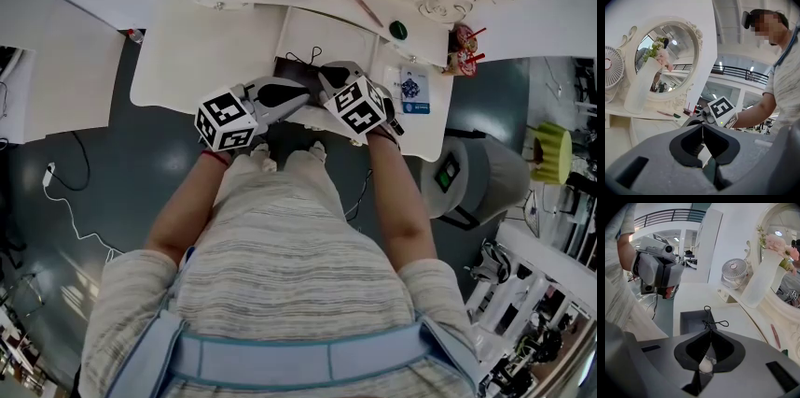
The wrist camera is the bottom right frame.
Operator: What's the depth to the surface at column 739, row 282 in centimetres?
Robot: The surface at column 739, row 282 sits 27.6 centimeters from the camera.
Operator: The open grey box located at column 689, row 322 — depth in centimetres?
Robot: The open grey box located at column 689, row 322 has a depth from the camera of 21.9 centimeters.
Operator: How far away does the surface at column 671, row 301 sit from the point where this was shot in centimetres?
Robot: Measured from the camera, the surface at column 671, row 301 is 143.5 centimeters away.
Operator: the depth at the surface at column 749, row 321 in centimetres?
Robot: From the viewpoint of this photo, the surface at column 749, row 321 is 16.1 centimeters away.
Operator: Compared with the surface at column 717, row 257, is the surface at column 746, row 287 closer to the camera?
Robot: yes
